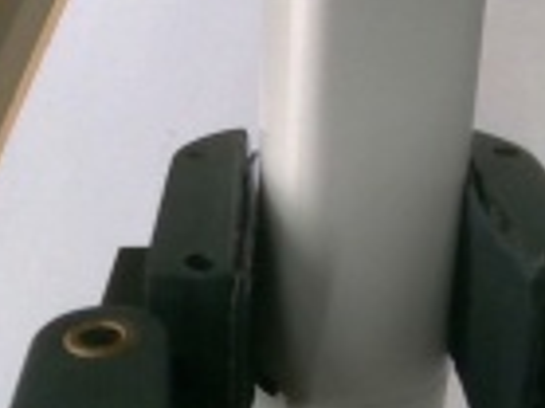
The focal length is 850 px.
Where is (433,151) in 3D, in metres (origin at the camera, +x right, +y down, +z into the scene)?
(0.015, -0.005, 0.078)

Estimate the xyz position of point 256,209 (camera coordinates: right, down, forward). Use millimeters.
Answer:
(-2, 0, 86)

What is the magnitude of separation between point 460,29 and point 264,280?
0.100 feet

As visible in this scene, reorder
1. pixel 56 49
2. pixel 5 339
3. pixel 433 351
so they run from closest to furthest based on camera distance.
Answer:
pixel 433 351
pixel 5 339
pixel 56 49

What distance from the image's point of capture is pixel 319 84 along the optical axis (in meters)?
0.075

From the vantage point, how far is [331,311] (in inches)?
3.20

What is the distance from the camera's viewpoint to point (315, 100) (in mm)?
76

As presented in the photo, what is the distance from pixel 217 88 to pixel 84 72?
12.5 cm

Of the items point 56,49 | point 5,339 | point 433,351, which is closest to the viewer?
point 433,351

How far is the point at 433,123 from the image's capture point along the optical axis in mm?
77

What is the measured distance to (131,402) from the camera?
0.062m

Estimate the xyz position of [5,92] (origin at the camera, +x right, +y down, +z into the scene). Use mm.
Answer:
(-468, -196, 1472)

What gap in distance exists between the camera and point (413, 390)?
85mm

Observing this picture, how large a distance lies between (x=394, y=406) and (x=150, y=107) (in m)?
0.256

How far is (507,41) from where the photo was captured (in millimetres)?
192

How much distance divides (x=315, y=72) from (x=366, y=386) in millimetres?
31

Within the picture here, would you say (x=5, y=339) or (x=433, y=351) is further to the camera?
(x=5, y=339)

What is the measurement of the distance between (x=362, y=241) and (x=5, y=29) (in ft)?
4.860

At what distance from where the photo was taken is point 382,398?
8.4 centimetres

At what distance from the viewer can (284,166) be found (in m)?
0.080

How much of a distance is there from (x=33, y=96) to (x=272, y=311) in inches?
14.88
